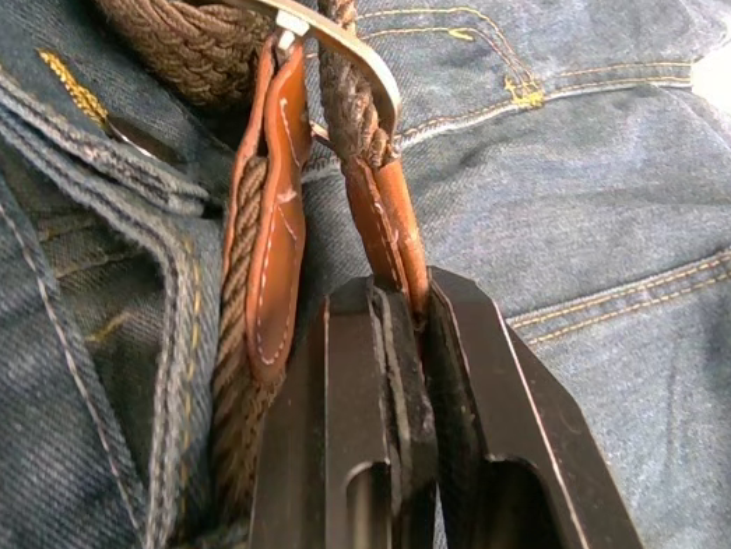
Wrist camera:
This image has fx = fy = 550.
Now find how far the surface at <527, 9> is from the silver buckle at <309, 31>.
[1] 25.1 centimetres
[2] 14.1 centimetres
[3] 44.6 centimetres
[2] 14.1 centimetres
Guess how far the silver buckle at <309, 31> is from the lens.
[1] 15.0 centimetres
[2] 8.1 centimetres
[2] 8.1 centimetres
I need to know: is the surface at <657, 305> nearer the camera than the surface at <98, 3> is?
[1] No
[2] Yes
[1] No
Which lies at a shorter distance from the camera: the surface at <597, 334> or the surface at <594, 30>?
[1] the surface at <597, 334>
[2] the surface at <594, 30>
[1] the surface at <597, 334>
